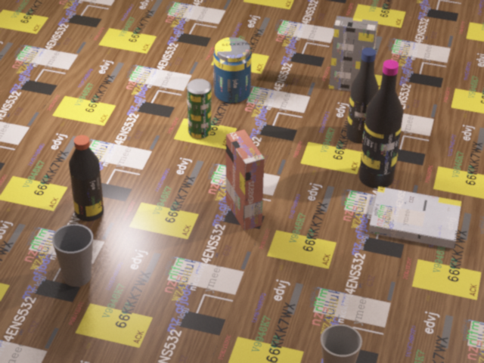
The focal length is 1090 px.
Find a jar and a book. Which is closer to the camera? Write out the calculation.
Jar: at (232, 69), depth ≈ 247.2 cm
Book: at (415, 217), depth ≈ 223.6 cm
Compare the depths: 223.6 < 247.2
Closer to the camera: book
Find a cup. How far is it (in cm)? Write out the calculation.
Location: (74, 253)
Opposite edges: (72, 224), (72, 286)
Span in the image = 286 - 224 = 62 px
True span ≈ 12.1 cm
Depth = focal length × true span / span in the image = 1090 × 12.1 / 62 = 212.7 cm
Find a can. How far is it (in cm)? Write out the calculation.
Location: (199, 108)
Opposite edges: (198, 78), (200, 137)
Span in the image = √((200 - 198)² + (137 - 78)²) = 59 px
True span ≈ 13.7 cm
Depth = focal length × true span / span in the image = 1090 × 13.7 / 59 = 253.1 cm
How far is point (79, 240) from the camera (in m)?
2.11
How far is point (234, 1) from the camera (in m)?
2.86
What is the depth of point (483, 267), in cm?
216.5
